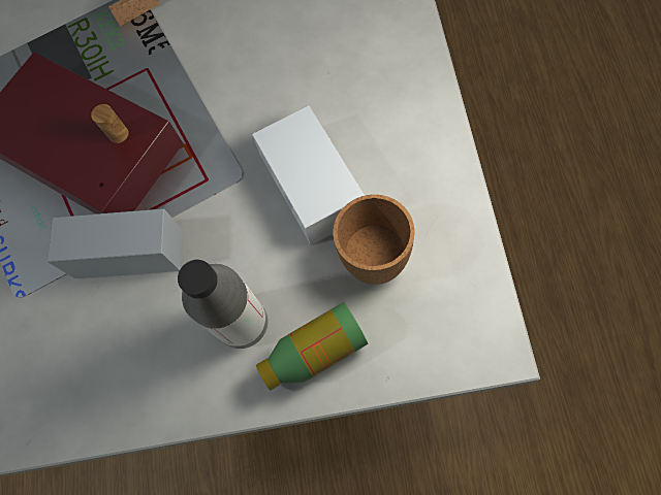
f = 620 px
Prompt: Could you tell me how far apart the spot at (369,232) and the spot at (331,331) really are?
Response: 131 millimeters.

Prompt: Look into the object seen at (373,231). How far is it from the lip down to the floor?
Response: 63 millimeters.

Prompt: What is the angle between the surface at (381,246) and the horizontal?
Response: 0 deg.

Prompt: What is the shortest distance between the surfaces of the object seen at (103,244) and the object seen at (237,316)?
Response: 65 millimeters.

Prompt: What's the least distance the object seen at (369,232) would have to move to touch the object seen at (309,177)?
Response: 5 millimeters.

